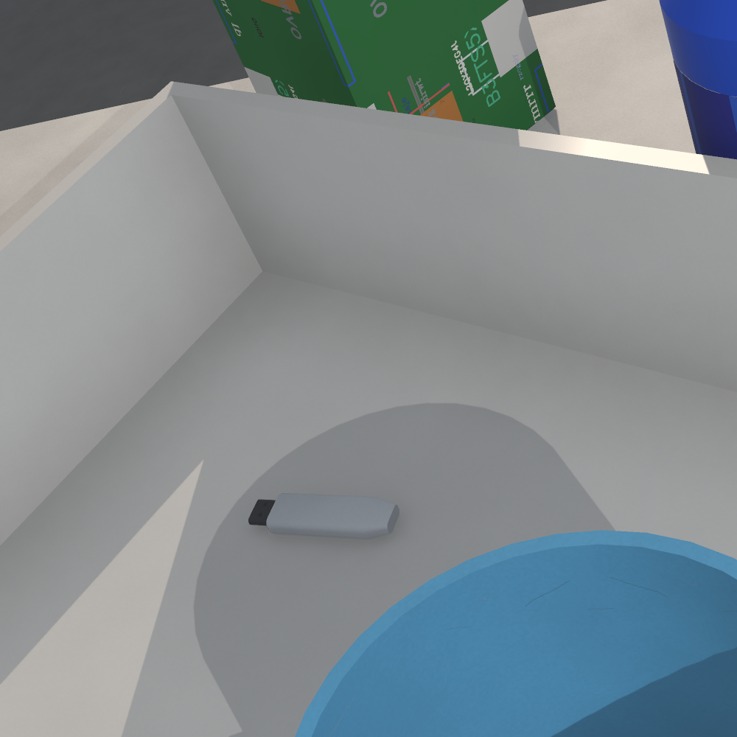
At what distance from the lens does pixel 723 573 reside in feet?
0.738

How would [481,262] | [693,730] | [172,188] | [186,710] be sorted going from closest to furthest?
[693,730], [186,710], [481,262], [172,188]

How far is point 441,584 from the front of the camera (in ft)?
0.796

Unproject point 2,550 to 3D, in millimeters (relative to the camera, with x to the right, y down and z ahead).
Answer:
(-108, 54, 418)

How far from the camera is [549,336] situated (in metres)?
0.397

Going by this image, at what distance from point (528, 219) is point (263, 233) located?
11.9 cm

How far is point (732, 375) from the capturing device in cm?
35.9

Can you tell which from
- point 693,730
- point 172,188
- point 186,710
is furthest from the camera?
point 172,188

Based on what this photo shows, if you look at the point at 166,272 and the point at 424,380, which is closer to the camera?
the point at 424,380

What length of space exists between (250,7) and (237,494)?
0.525ft

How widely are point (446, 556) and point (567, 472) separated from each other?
0.038 metres

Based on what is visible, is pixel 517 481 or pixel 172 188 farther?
pixel 172 188

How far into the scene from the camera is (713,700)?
0.849ft

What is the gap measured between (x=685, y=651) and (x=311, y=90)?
261 mm

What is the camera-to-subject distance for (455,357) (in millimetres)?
410

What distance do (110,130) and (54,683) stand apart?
28.9cm

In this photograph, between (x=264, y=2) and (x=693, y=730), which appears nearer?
(x=693, y=730)

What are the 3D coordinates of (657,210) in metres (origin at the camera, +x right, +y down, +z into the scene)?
(0.068, -0.037, 0.332)

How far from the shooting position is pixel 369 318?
1.435 ft

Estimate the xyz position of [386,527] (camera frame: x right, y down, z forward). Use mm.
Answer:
(5, 41, 366)

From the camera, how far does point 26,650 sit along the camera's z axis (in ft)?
1.263

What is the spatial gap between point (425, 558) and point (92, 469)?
12.3 cm

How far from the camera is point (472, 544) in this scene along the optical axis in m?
0.357
